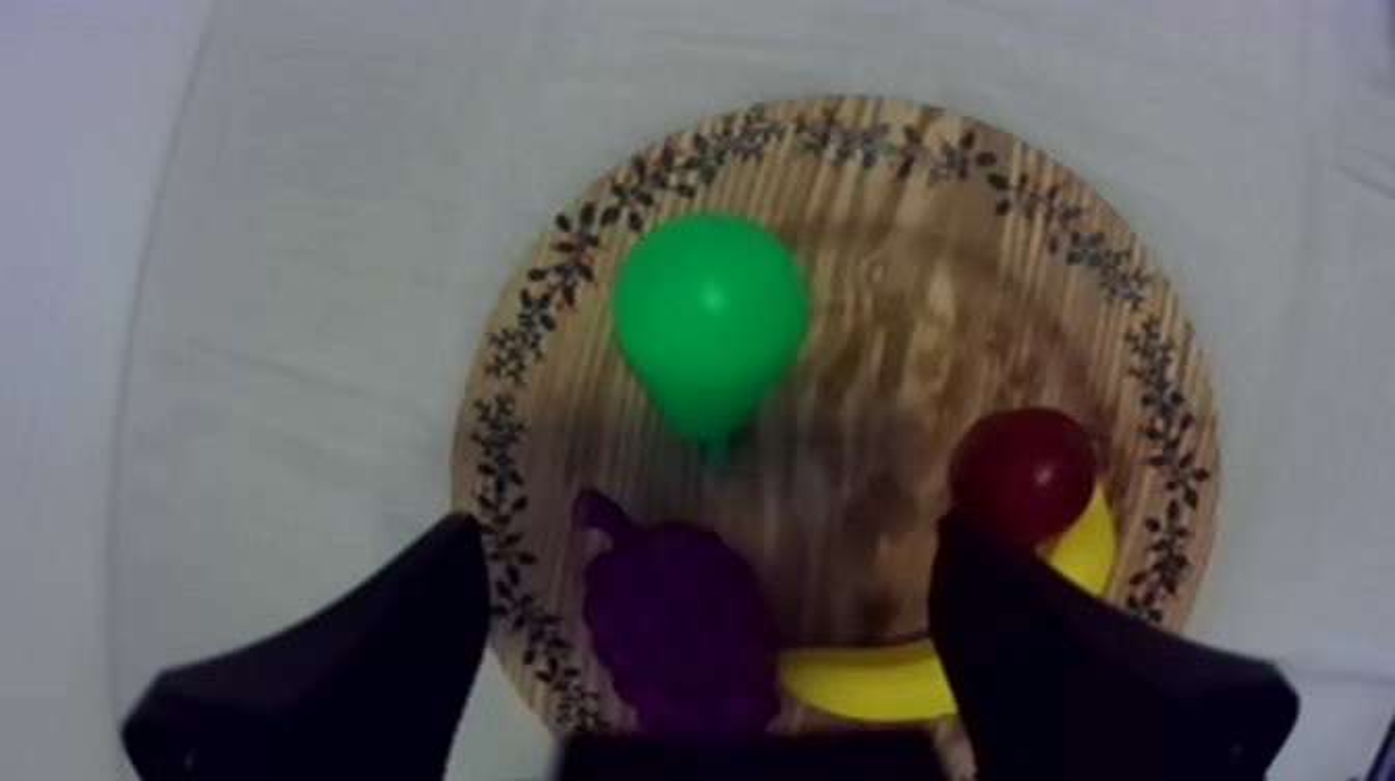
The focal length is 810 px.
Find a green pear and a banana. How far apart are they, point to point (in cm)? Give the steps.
Green pear: pixel (708, 322), depth ≈ 27.4 cm
Banana: pixel (893, 671), depth ≈ 30.0 cm
Gap in the image plane ≈ 15.4 cm
Depth gap = 30.0 - 27.4 = 2.6 cm
Distance = √(gap in the image plane² + depth gap²) = √(15.4² + 2.6²) = 15.6 cm
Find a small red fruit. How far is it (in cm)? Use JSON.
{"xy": [1024, 476], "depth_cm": 27.8}
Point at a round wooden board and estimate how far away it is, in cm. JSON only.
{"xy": [893, 291], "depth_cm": 32.1}
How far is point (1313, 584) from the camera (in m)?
0.291
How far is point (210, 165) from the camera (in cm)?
36.3
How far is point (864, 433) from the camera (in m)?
0.324
